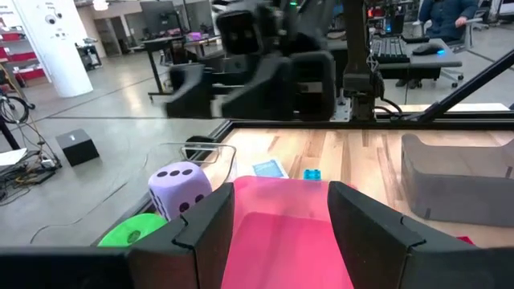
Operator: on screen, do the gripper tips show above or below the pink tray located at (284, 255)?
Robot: Above
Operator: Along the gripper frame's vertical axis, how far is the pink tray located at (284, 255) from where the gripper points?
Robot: Down: 0.204 m
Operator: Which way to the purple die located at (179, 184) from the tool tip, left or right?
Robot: Left
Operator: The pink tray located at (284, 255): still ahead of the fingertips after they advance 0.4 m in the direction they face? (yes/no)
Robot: No
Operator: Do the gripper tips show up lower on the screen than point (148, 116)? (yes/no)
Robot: Yes
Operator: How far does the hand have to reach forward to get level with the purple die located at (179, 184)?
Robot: 0.255 m
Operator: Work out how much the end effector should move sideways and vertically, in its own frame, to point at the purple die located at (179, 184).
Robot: Left: 0.132 m, down: 0.133 m
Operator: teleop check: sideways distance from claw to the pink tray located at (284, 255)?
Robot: Right: 0.024 m
